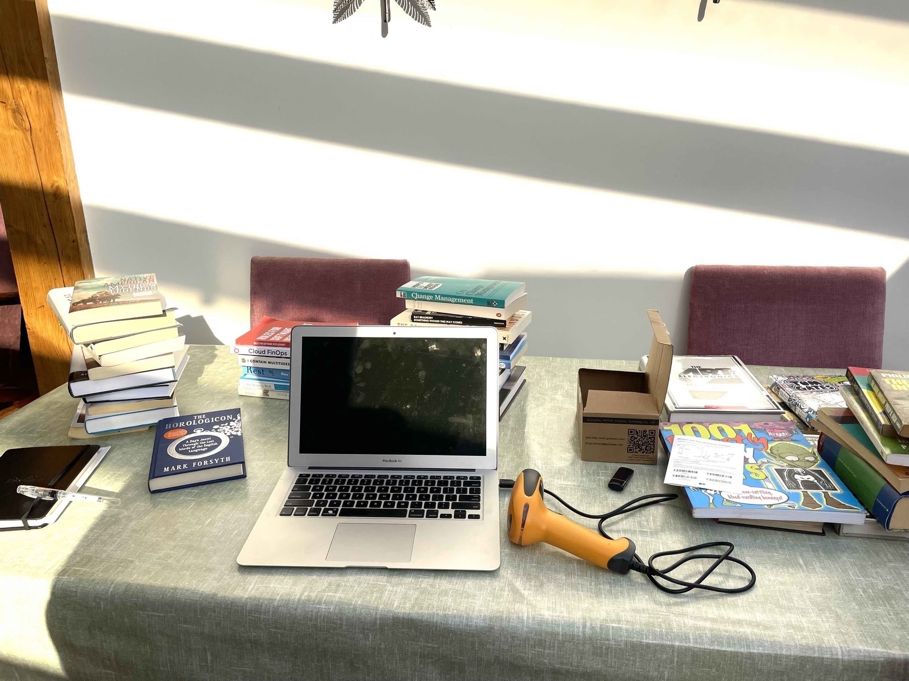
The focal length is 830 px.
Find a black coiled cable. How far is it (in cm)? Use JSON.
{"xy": [679, 563], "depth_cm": 103.6}
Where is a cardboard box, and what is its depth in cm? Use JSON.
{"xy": [624, 406], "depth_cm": 127.5}
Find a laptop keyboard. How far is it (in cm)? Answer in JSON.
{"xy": [386, 497], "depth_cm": 114.2}
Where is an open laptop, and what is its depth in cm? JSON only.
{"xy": [386, 451], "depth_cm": 119.1}
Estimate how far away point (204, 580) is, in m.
1.01
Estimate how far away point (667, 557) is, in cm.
105.6
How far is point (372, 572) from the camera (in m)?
1.02
